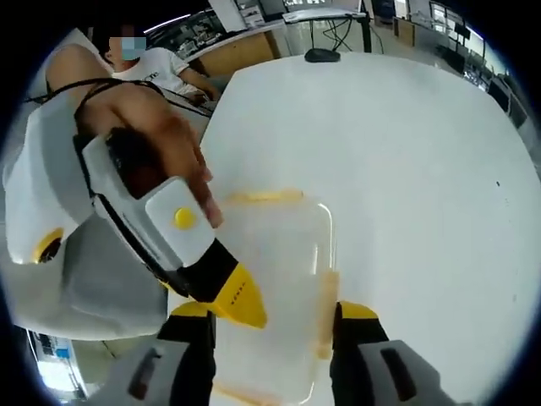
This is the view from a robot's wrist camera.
Q: For this image, is the camera closer to point (379, 214) or not, when compared with point (161, 216)? Answer yes or no.
A: no
Q: For this image, is the camera closer to point (316, 227) or not, when compared with point (243, 282)? Answer yes or no.
A: no
Q: For this image, is the camera closer to point (146, 243) or not, when compared with point (283, 130)? Answer yes or no.
A: yes
Q: So is point (164, 176) further from the camera than 0.04 m, would you say? Answer yes or no.
A: yes
